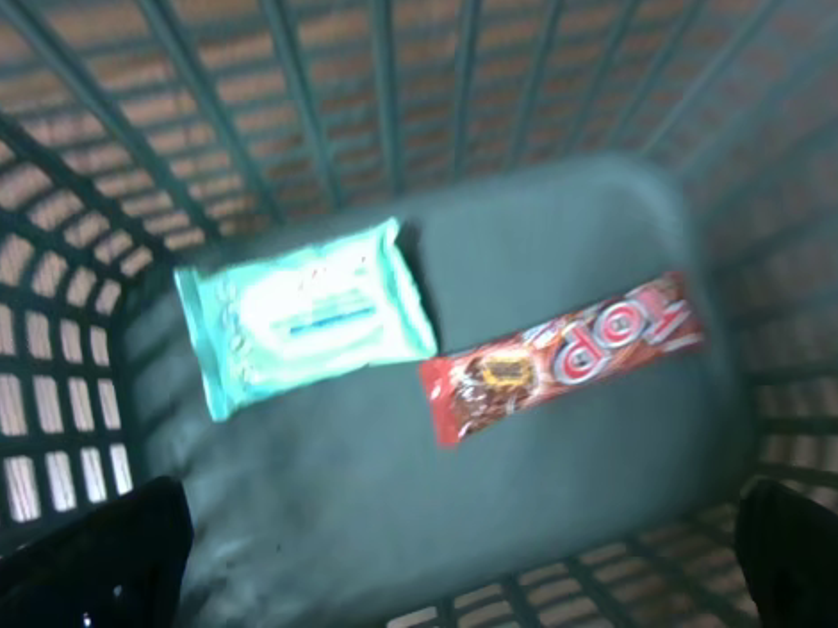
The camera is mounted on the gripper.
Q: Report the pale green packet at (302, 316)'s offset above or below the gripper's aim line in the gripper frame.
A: 7 cm down.
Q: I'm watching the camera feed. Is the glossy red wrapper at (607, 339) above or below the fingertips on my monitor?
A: Above.
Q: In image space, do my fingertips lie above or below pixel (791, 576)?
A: Above.
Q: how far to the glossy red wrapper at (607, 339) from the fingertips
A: 27 cm.
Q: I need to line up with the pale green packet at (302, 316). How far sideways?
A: 9 cm left.
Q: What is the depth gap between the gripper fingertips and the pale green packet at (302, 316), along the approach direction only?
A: 22 cm.
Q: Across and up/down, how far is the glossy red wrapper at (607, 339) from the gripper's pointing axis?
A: 9 cm right and 10 cm down.
